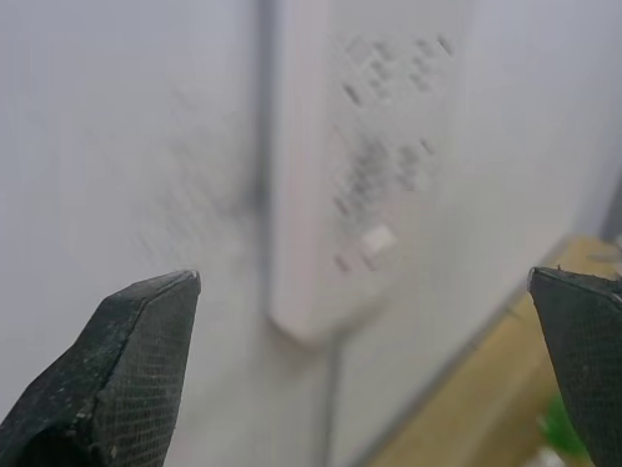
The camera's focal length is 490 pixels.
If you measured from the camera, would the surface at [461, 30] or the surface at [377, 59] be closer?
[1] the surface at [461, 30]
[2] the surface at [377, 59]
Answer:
[2]
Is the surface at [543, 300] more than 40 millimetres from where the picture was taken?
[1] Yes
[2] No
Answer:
[1]
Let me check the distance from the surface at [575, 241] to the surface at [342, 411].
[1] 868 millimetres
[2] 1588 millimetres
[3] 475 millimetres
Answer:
[3]
